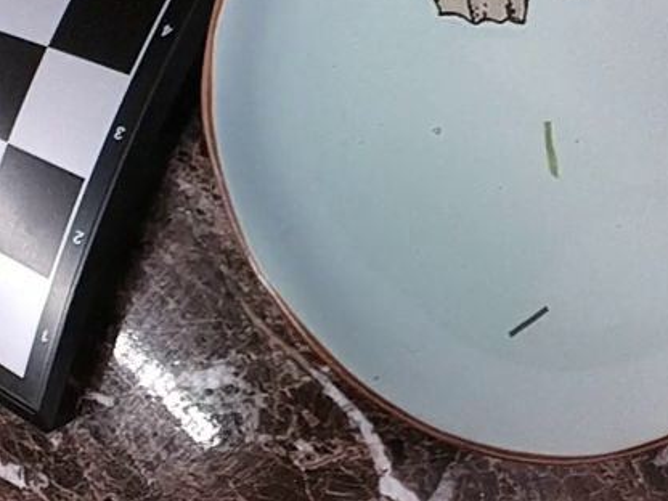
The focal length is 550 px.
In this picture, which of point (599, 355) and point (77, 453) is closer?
point (599, 355)

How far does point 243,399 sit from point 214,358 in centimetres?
1.5

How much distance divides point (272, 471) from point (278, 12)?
0.13 meters

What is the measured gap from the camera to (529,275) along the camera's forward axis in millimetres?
144

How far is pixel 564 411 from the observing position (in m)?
0.14

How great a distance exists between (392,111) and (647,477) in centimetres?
14.2

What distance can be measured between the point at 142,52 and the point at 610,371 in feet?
0.52

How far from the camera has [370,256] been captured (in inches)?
5.57

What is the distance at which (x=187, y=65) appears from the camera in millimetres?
142

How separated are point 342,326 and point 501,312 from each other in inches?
1.73

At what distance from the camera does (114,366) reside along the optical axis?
16.1cm

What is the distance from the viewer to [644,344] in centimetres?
14.0

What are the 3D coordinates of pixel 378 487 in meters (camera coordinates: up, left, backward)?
(-0.072, -0.014, -0.156)

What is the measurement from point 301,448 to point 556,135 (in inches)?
4.61

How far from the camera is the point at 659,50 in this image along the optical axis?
0.14 metres

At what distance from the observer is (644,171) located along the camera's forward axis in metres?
0.14

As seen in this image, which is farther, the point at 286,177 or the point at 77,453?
the point at 77,453

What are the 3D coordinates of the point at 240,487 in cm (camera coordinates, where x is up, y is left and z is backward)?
(-7.4, 2.9, -15.9)

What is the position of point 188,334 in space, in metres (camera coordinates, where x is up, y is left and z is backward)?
(-0.025, 0.043, -0.159)

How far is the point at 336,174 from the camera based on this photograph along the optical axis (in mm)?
141
